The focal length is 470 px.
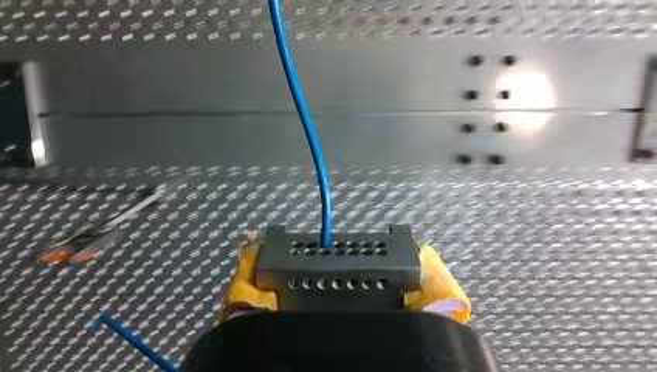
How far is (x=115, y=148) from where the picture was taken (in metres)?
0.456

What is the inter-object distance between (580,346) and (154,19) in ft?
1.774

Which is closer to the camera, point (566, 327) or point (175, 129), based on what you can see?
point (175, 129)

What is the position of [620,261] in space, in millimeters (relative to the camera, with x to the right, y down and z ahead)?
(296, 63, 477)

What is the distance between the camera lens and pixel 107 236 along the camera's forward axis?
350 mm

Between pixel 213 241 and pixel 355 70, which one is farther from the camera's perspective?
pixel 213 241

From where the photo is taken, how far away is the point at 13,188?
0.468 metres

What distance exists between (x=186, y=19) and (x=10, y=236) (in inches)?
11.37

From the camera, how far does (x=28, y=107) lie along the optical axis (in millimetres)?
443

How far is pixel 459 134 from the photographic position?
0.445 meters

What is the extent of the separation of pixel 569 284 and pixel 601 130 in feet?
0.520

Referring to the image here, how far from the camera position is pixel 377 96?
1.438 ft

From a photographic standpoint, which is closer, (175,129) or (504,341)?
(175,129)

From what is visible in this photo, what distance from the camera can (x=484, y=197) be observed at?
462 mm

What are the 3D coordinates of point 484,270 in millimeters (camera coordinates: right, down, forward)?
(159, 74, 482)

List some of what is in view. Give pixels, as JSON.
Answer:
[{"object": "grey connector", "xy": [338, 262]}, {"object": "blue cable", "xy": [306, 123]}]

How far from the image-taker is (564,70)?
0.428 meters

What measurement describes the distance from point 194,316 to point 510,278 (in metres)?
0.335
